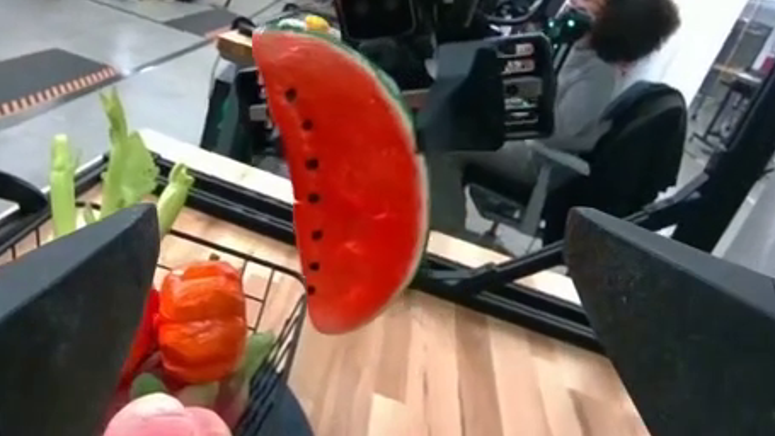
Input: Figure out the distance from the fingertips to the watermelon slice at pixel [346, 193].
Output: It measures 149 mm.
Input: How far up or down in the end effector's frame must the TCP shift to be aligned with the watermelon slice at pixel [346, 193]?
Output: The gripper should go 57 mm down.
